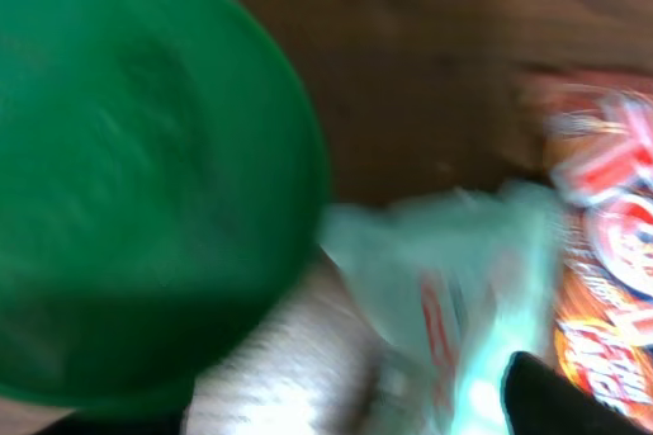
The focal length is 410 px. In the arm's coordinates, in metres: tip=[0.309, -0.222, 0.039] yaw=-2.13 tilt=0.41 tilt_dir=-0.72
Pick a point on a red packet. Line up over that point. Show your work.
Red packet: pixel (620, 118)
Where the gripper would land: (330, 317)
Offset right in the image ≈ 0.098 m
Offset up in the image ≈ 0.070 m
Image right, in the arm's axes = (cos(yaw), sin(yaw)) = (cos(-2.13), sin(-2.13)) = (-0.531, -0.848)
Image up, in the arm's axes = (-sin(yaw), cos(yaw)) = (0.848, -0.531)
Move = offset right · image right + offset up · image up = 0.098 · (-0.531, -0.848) + 0.070 · (0.848, -0.531) = (0.007, -0.120) m
New position = tip + move = (0.309, -0.222) + (0.007, -0.120) = (0.316, -0.342) m
Distance to move = √(0.007² + (-0.120)²) = 0.120 m
Lined up to begin with (within 0.02 m)? 0.120 ≥ 0.02, so no
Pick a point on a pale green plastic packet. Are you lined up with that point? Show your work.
Pale green plastic packet: pixel (445, 260)
Where the gripper would land: (330, 317)
Offset right in the image ≈ 0.031 m
Offset up in the image ≈ 0.023 m
Image right, in the arm's axes = (cos(yaw), sin(yaw)) = (cos(-2.13), sin(-2.13)) = (-0.531, -0.848)
Image up, in the arm's axes = (-sin(yaw), cos(yaw)) = (0.848, -0.531)
Move = offset right · image right + offset up · image up = 0.031 · (-0.531, -0.848) + 0.023 · (0.848, -0.531) = (0.003, -0.039) m
New position = tip + move = (0.309, -0.222) + (0.003, -0.039) = (0.312, -0.261) m
Distance to move = √(0.003² + (-0.039)²) = 0.039 m
Lined up (within 0.02 m)? 0.039 ≥ 0.02, so no
